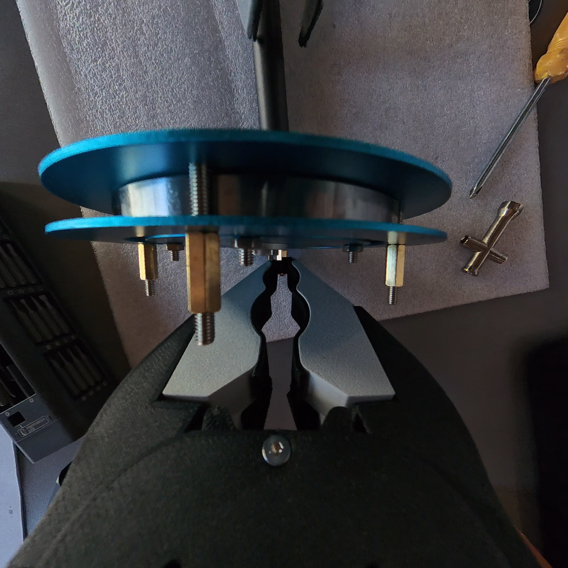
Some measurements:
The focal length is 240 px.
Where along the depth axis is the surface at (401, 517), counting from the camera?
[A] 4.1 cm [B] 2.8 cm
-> A
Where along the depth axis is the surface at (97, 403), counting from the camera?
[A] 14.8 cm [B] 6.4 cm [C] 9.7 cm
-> A
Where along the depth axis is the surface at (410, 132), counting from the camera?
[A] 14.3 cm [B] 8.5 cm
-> A
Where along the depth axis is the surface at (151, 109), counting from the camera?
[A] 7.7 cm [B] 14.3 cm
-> B
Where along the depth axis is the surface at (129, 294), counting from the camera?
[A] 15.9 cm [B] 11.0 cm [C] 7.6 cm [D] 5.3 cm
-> A
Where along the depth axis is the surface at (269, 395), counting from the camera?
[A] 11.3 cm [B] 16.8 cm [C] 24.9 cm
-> B
